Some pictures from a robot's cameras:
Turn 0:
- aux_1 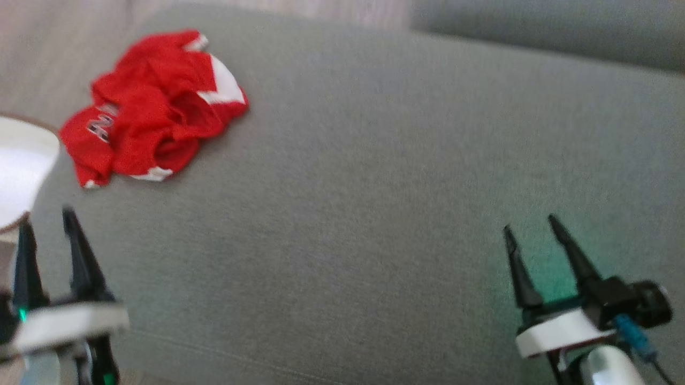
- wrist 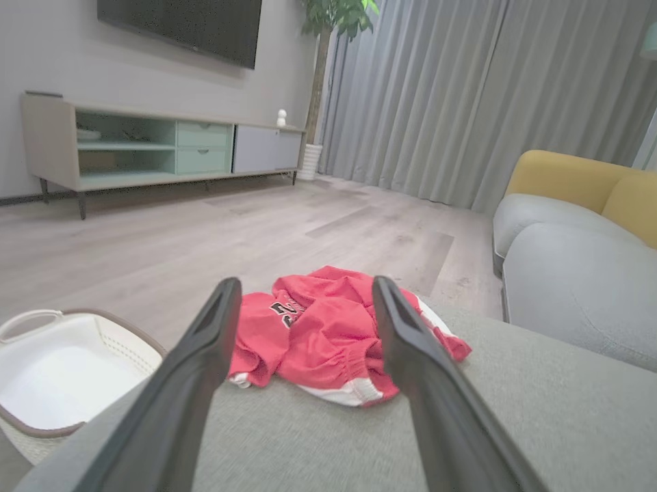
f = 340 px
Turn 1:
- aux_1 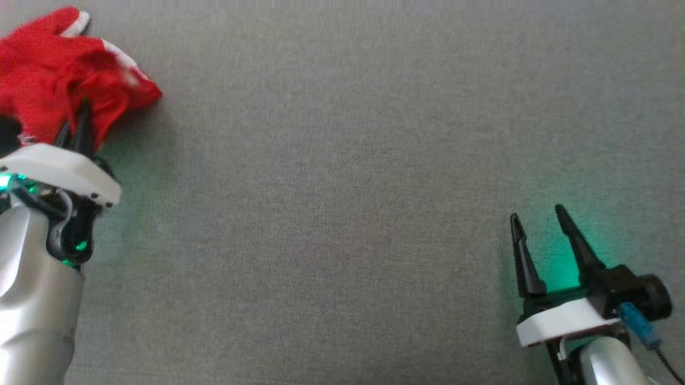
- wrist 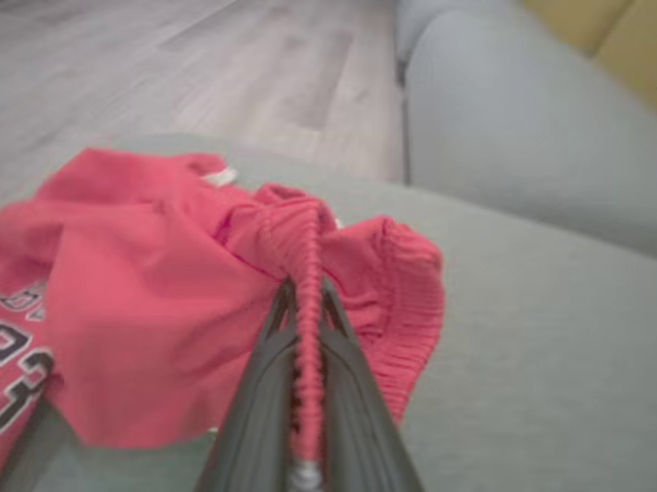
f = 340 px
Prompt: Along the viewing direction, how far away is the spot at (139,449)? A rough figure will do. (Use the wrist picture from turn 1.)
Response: approx. 13 centimetres

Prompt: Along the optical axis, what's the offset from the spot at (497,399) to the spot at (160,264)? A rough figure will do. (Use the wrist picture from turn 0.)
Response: approx. 92 centimetres

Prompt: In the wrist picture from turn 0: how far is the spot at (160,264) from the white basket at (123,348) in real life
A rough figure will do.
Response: approx. 65 centimetres

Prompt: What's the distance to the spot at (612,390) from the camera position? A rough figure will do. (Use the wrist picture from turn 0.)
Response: approx. 34 centimetres

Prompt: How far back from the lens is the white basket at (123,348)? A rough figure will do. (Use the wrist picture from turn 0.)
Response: approx. 62 centimetres

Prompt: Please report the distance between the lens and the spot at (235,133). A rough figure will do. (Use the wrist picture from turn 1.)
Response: approx. 102 centimetres

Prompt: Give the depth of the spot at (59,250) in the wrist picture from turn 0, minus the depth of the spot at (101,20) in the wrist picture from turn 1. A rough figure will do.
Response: -24 centimetres

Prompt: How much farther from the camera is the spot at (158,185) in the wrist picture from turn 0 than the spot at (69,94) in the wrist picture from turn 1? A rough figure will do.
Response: 130 centimetres

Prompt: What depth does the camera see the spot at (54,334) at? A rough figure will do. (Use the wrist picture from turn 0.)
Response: approx. 60 centimetres

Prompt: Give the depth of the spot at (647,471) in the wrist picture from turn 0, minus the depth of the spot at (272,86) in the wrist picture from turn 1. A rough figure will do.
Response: -105 centimetres

